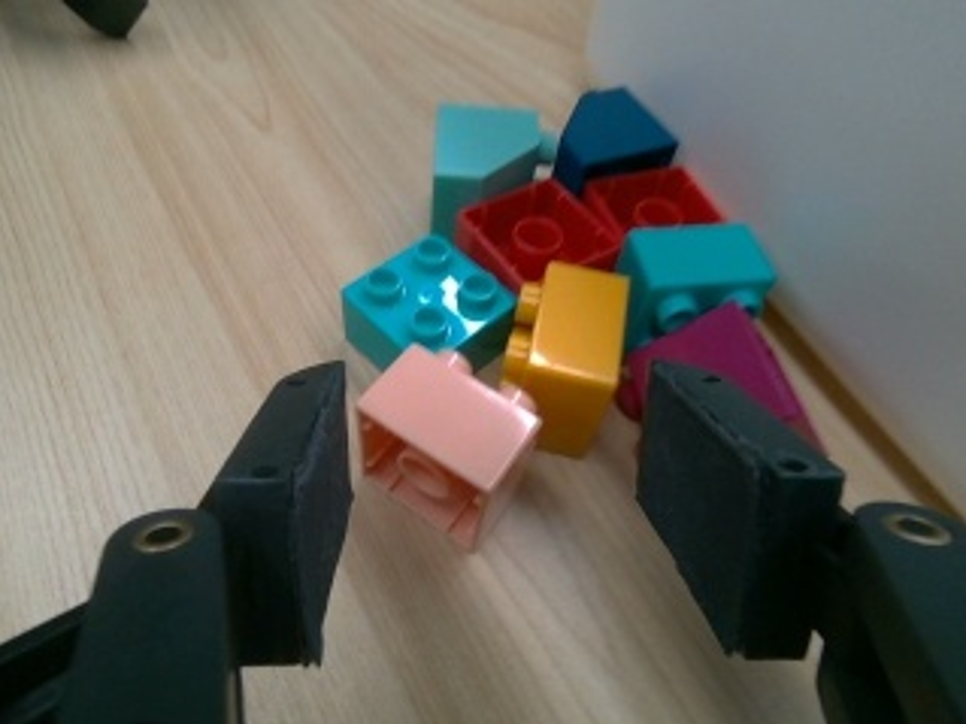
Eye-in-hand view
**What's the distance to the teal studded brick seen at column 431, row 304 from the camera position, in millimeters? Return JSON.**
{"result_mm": 154}

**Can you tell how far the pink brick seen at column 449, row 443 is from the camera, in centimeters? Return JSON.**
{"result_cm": 12.5}

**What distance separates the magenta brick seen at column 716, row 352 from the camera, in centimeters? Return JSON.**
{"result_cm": 14.6}

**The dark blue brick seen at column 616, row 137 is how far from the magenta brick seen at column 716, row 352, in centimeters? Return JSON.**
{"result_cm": 7.2}

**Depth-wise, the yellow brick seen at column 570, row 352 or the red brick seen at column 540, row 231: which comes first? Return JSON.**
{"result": "yellow brick"}

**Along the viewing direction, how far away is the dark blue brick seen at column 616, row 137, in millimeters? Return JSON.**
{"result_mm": 183}

